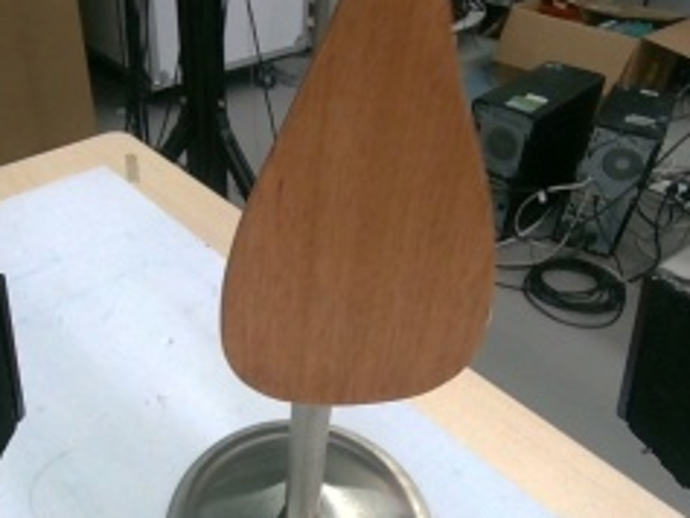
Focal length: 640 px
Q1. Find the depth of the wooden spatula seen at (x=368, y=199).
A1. Looks like 15.8 cm.

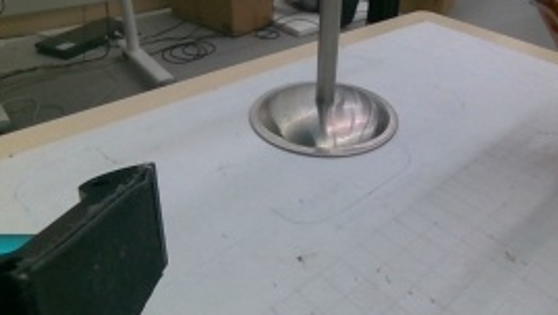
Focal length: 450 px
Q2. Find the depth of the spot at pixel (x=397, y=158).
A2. Looks like 39.8 cm.

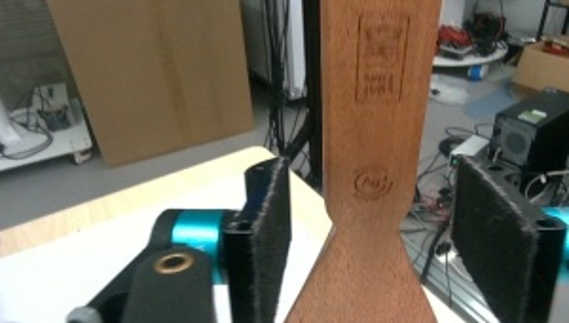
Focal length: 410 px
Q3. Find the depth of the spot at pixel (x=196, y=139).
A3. Looks like 212.7 cm.

